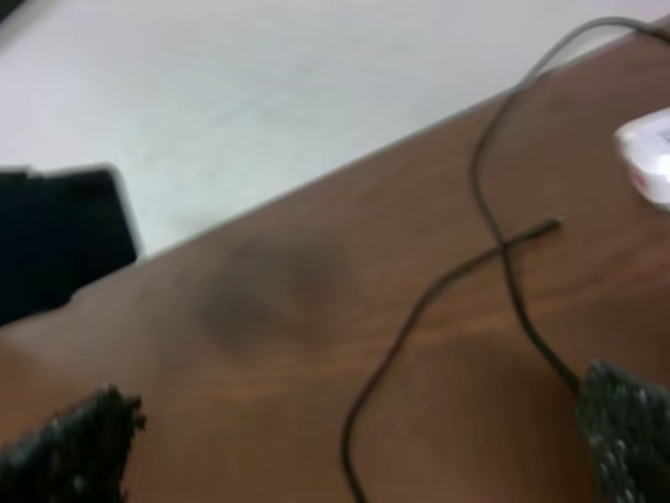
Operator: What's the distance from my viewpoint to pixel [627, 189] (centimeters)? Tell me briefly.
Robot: Along the camera's viewing axis, pixel [627, 189] is 34.9 cm out.
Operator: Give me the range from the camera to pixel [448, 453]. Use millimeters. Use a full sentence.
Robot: From where the picture was taken, pixel [448, 453] is about 273 mm away.
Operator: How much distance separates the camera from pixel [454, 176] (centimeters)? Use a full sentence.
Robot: From the viewpoint of this photo, pixel [454, 176] is 48.3 cm away.
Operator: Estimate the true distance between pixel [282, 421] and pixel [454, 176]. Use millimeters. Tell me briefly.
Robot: The estimated distance from pixel [454, 176] to pixel [282, 421] is 300 mm.
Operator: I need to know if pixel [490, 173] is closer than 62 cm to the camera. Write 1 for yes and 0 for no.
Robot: 1
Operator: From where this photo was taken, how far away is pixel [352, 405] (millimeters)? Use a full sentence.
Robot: Seen from the camera, pixel [352, 405] lies at a depth of 335 mm.
